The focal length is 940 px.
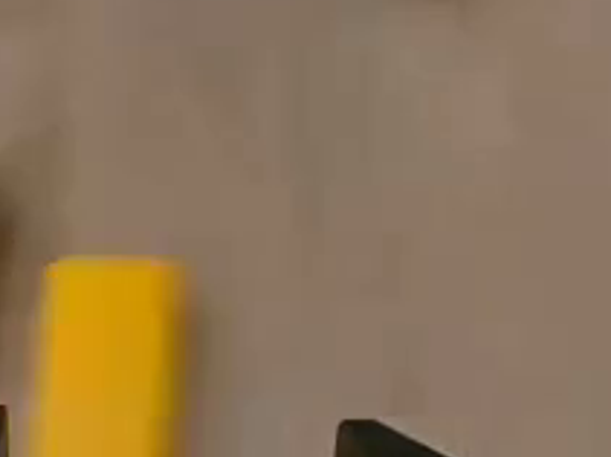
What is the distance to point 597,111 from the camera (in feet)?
0.703

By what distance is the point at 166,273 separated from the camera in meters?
0.169

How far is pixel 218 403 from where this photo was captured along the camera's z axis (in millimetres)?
171

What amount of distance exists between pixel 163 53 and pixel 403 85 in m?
0.053

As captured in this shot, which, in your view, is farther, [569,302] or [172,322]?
[569,302]

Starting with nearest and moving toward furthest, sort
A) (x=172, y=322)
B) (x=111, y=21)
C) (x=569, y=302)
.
1. (x=172, y=322)
2. (x=569, y=302)
3. (x=111, y=21)

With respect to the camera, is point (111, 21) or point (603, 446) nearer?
point (603, 446)

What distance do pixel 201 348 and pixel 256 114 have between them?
5.7 centimetres

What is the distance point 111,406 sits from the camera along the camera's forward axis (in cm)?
15.4

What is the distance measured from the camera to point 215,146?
0.661 feet

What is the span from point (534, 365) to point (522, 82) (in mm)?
67

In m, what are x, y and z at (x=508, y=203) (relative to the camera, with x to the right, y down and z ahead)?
(0.039, -0.004, 0.200)

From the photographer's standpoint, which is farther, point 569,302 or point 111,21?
point 111,21

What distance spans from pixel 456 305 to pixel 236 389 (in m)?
0.045

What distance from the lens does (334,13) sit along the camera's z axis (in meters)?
0.223

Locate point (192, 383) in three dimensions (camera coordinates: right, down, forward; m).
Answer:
(-0.021, 0.029, 0.172)

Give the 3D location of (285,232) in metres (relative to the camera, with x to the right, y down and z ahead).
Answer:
(-0.005, 0.001, 0.191)

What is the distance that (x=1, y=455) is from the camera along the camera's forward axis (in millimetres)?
88

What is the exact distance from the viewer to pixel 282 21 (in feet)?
0.726

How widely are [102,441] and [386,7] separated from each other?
12.4 cm

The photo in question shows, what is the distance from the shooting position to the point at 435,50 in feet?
0.721

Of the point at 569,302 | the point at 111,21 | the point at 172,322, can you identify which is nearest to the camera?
the point at 172,322

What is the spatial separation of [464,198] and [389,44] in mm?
42
